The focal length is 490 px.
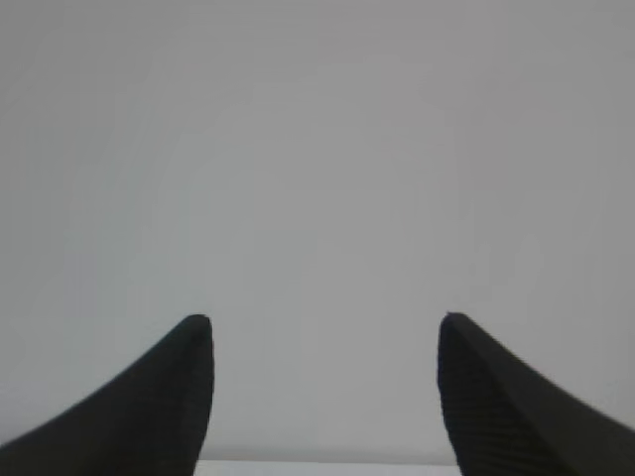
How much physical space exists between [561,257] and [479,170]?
6.75 inches

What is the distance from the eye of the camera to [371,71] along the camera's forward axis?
1.462 feet

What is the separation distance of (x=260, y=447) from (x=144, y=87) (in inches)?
15.89

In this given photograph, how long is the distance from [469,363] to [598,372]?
68.8cm

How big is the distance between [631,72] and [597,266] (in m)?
0.23

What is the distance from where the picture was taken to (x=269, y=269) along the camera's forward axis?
482 millimetres

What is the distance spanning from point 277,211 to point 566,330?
417mm

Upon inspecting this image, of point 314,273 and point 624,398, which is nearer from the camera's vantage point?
point 314,273

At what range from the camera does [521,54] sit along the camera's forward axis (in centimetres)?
48.0

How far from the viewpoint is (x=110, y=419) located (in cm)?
7.4

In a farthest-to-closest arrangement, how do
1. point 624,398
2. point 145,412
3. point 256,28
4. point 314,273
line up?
1. point 624,398
2. point 314,273
3. point 256,28
4. point 145,412

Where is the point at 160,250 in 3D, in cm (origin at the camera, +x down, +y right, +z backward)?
(2.5, -14.2, -44.2)

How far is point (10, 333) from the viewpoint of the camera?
0.42 meters

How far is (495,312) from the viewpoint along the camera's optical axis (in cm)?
58.8

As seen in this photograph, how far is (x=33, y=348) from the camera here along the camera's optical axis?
436 millimetres

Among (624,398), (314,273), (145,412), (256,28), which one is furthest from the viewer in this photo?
(624,398)

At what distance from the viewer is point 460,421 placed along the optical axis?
100 millimetres

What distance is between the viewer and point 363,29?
432 mm

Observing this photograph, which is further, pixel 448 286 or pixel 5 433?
pixel 448 286

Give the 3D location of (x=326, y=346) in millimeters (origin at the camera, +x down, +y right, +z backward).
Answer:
(137, 10, -536)

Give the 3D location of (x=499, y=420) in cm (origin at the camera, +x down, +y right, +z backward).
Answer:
(3.3, 3.1, -8.3)

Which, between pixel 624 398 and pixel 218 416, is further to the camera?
pixel 624 398

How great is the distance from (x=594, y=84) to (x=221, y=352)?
1.569ft
